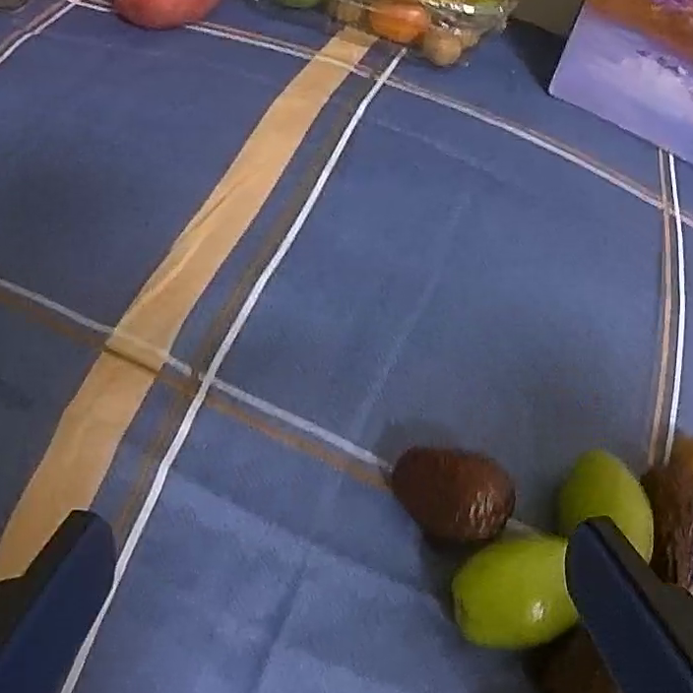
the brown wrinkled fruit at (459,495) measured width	43 mm
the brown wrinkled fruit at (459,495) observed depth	196 mm
